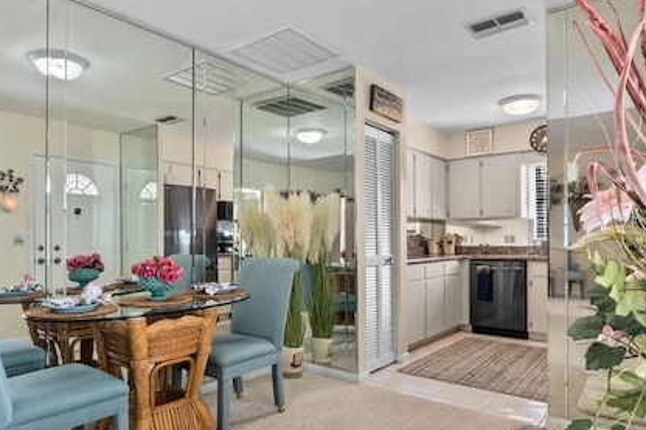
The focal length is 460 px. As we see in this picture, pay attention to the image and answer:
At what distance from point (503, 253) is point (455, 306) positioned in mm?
1077

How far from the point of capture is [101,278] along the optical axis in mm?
2736

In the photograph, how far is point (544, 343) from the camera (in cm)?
517

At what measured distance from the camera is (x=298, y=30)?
10.3ft

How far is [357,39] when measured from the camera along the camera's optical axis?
11.0ft

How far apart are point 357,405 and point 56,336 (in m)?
2.02

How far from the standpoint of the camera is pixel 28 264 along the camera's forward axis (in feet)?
7.99

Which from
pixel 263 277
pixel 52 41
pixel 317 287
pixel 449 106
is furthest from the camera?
pixel 449 106

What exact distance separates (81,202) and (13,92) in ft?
2.31

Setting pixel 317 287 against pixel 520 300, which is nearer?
pixel 317 287

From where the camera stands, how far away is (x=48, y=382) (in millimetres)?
1992

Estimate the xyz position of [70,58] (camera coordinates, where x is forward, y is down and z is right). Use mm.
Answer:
(2662, -945, -1528)

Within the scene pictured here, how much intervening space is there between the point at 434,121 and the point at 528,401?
3437 millimetres

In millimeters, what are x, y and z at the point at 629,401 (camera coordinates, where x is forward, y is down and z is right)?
(687, 271, 441)

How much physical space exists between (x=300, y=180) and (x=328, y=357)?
5.22ft

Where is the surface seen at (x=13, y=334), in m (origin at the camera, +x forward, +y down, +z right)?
(2.36, 0.66, -1.70)

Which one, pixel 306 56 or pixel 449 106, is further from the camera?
pixel 449 106

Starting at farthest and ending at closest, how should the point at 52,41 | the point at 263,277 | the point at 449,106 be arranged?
1. the point at 449,106
2. the point at 263,277
3. the point at 52,41

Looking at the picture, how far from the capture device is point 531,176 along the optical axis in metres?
5.93

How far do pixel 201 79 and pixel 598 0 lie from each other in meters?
2.64

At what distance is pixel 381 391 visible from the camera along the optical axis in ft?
11.5

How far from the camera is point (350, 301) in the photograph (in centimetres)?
394

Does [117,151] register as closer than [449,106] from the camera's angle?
Yes
